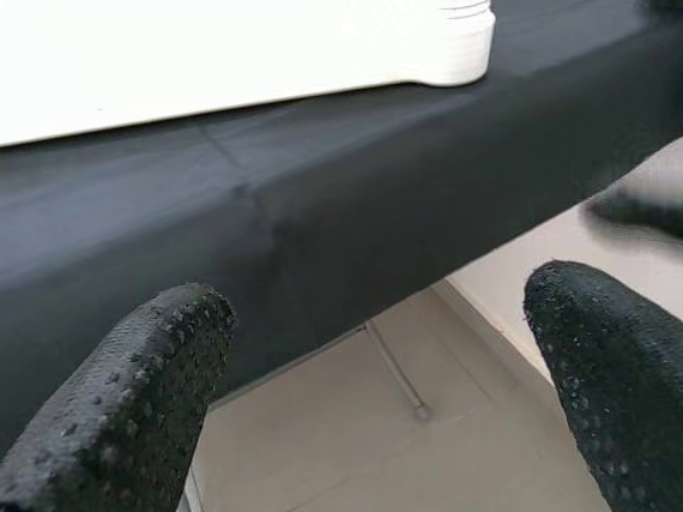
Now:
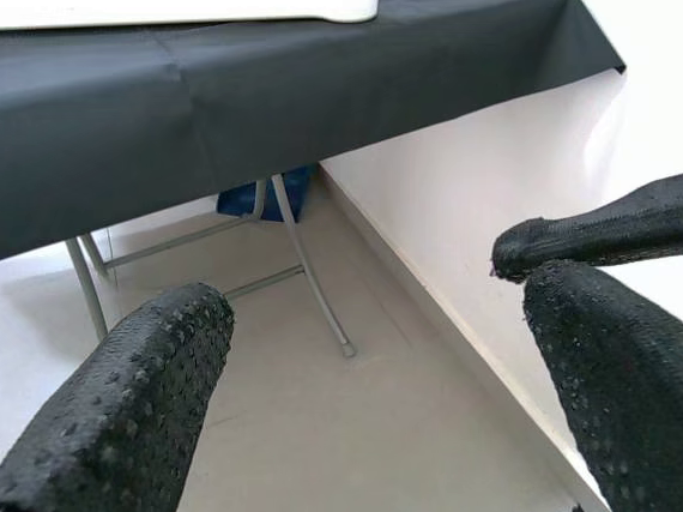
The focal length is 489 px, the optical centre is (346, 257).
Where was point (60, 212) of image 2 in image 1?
hidden
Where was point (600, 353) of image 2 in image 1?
on the gripper
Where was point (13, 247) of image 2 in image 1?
hidden
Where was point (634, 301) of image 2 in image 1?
on the gripper
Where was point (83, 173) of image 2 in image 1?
hidden
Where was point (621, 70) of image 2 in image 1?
out of view
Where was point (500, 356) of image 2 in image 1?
hidden
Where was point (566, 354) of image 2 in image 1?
on the gripper
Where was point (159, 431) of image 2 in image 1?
on the gripper
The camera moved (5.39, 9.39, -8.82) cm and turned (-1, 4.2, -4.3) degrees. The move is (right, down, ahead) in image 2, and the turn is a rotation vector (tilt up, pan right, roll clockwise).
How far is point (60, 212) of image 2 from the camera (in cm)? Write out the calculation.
Same point in image 1: hidden, so can't triangulate
Estimated depth ~ 36.7 cm
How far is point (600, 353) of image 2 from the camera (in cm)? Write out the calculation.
Same point in image 1: it moves with the camera, so can't triangulate
Estimated depth ~ 7.6 cm
